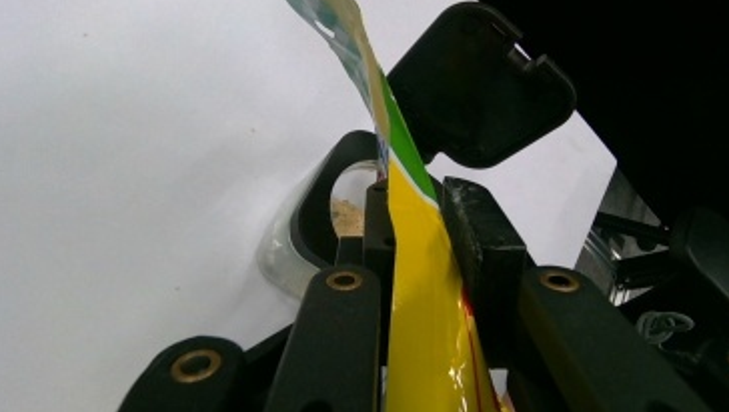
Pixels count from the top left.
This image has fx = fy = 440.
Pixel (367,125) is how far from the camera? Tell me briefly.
The camera is separated from pixel (367,125) by 32.9 cm.

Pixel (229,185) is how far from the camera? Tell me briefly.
The camera is separated from pixel (229,185) by 26.8 cm.

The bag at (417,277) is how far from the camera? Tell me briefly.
The camera is separated from the bag at (417,277) by 8.7 cm.

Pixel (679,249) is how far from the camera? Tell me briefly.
The camera is separated from pixel (679,249) by 35.1 cm.

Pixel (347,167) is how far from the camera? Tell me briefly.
The camera is separated from pixel (347,167) by 21.4 cm.

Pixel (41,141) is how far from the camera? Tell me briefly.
The camera is separated from pixel (41,141) by 23.0 cm.

